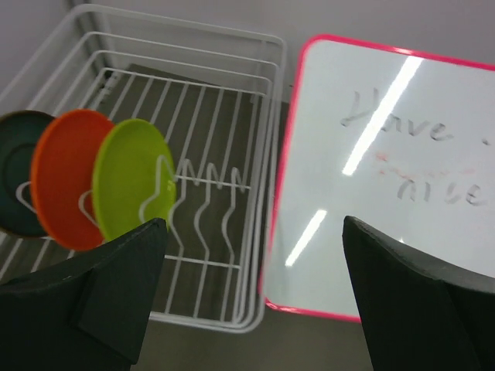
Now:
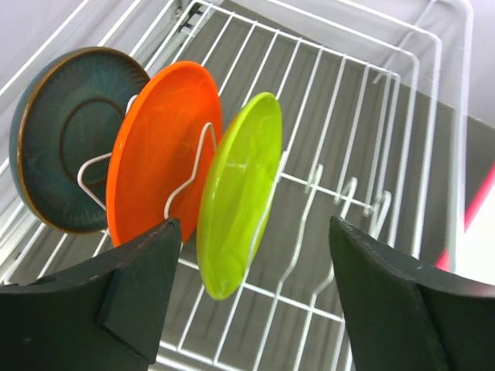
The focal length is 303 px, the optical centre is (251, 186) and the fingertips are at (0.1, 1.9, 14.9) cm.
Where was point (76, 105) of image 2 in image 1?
[11, 150]
